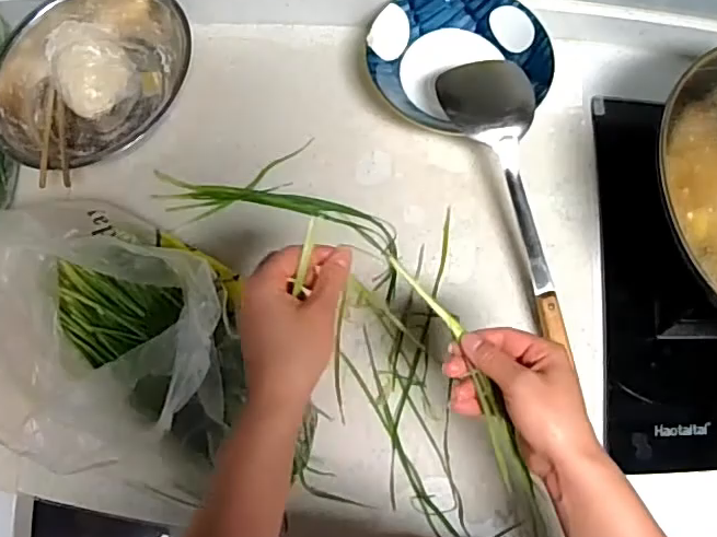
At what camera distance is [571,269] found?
700 mm

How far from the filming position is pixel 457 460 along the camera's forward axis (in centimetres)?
64.4

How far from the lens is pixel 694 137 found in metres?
0.606

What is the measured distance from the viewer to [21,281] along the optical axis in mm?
624

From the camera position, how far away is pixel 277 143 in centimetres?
75.8

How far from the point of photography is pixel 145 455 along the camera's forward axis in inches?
20.94

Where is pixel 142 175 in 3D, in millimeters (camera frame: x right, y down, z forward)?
(-251, -105, 751)

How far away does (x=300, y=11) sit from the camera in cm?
77.8

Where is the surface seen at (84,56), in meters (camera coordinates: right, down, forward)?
(-0.331, -0.248, 0.732)

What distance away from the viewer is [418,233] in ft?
2.354

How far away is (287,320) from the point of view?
43.9 centimetres

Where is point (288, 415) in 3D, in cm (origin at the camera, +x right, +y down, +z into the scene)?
(-4.4, 9.4, 42.1)
